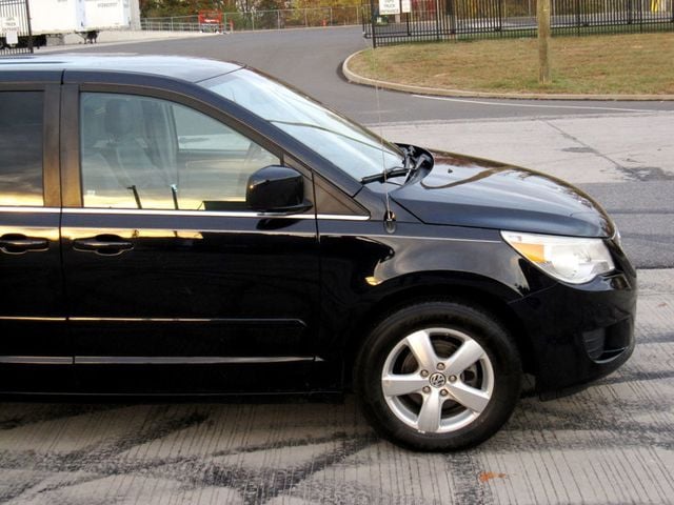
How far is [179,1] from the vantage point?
7738 centimetres

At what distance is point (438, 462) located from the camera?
13.2 ft

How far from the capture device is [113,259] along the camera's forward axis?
3.97 m

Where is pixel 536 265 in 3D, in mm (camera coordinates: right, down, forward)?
(850, 56, 3961)

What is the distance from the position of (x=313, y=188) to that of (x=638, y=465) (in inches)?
71.3

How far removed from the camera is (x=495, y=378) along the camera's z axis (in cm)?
399

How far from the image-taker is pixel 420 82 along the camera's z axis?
23.2 metres

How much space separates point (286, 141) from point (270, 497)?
151 centimetres

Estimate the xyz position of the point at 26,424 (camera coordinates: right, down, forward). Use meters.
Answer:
(-1.52, 0.84, 4.56)

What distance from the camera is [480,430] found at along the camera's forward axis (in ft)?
13.2

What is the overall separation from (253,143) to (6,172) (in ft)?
3.61

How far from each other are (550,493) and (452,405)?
22.5 inches

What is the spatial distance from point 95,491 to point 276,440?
2.80 feet

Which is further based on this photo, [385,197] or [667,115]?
[667,115]

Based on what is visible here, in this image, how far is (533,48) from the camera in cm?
2856

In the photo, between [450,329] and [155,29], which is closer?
[450,329]

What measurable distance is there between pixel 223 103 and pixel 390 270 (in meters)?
1.04

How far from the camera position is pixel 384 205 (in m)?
4.01

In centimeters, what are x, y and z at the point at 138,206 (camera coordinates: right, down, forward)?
(-87, -20, 405)

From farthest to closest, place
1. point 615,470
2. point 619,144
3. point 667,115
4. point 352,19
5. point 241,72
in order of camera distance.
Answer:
point 352,19 > point 667,115 > point 619,144 > point 241,72 > point 615,470

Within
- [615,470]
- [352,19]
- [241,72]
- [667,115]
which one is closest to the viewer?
[615,470]

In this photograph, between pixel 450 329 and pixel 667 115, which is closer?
pixel 450 329

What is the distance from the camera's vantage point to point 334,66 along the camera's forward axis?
29609 millimetres
